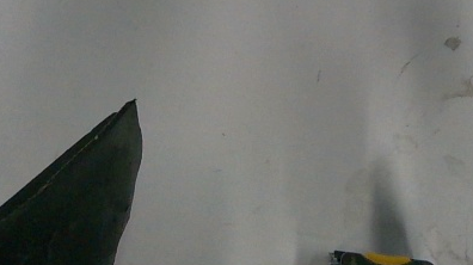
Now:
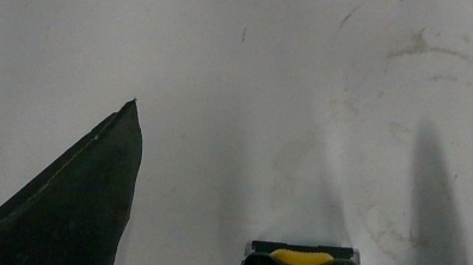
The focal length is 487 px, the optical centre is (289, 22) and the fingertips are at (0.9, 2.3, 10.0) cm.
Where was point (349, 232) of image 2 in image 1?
[412, 250]
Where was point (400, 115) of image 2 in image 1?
[454, 149]
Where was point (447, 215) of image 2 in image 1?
out of view
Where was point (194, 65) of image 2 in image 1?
[275, 100]
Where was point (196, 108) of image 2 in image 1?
[277, 137]
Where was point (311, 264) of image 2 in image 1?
[394, 263]
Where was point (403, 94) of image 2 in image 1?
[456, 132]
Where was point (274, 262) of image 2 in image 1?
[365, 260]
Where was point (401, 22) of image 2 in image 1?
[453, 69]
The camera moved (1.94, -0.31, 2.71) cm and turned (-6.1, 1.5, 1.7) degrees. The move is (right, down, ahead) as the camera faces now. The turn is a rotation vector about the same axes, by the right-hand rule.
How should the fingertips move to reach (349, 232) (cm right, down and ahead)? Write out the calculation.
Match in image 1: (412, 250)
Lens distortion: small
Without the rotation = (412, 250) rotated by (6.1, -1.5, -1.7) degrees = (399, 185)
Parallax in x = 399 - 349 = 50 px
Pixels from centre = 399 - 289 = 110 px
Depth = (focal length · move right - pixels from centre · move ahead) / parallax = (487 · 1.94 - 110 · 2.71) / 50 = (944.78 - 298.1) / 50 = 646.68 / 50 = 12.9 cm
Right of the camera = (x - centre x) · depth / focal length = (349 - 289) · 12.9 / 487 = 1.6 cm
Down from the camera = (y - centre y) · depth / focal length = (232 - 22) · 12.9 / 487 = 5.6 cm
Offset = (right, down, depth) - fingertips = (1.6, 5.6, 12.9) - (0.9, 2.3, 10.0) = (0.7, 3.3, 2.9) cm
Is that point where the fingertips would close? no
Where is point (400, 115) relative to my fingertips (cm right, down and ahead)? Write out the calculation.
Match in image 1: (454, 149)
Lens distortion: small
Without the rotation = (454, 149) rotated by (6.1, -1.5, -1.7) degrees = (439, 90)
Parallax in x = 439 - 400 = 39 px
Pixels from centre = 439 - 289 = 150 px
Depth = (focal length · move right - pixels from centre · move ahead) / parallax = (487 · 1.94 - 150 · 2.71) / 39 = (944.78 - 406.5) / 39 = 538.28 / 39 = 13.8 cm
Right of the camera = (x - centre x) · depth / focal length = (400 - 289) · 13.8 / 487 = 3.1 cm
Down from the camera = (y - centre y) · depth / focal length = (115 - 22) · 13.8 / 487 = 2.6 cm
Offset = (right, down, depth) - fingertips = (3.1, 2.6, 13.8) - (0.9, 2.3, 10.0) = (2.2, 0.3, 3.8) cm
Is that point where the fingertips would close? no
